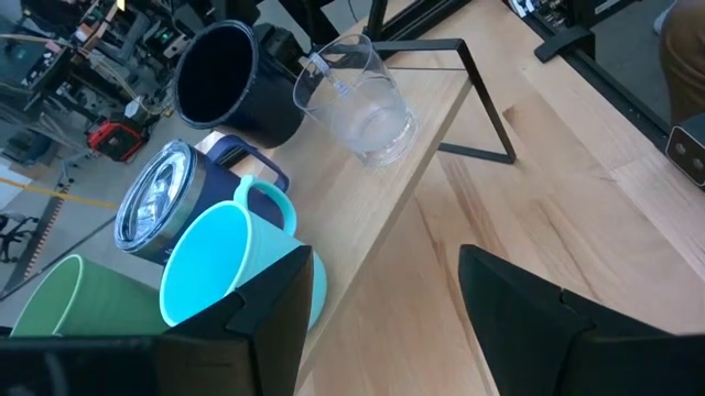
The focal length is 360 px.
Q1. width of the black cup less than 5.1 centimeters? (Y/N)
A1. N

Q2. Compared with the cyan mug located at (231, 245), which side is the thin dark bracket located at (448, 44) on in the image, left or right?
A2. right

Q3. Pick the thin dark bracket as your reference: is the black cup to the left or to the right in the frame?
A3. left

Q4. Image-space vertical direction of the thin dark bracket relative to the cyan mug: up or down?
A4. up

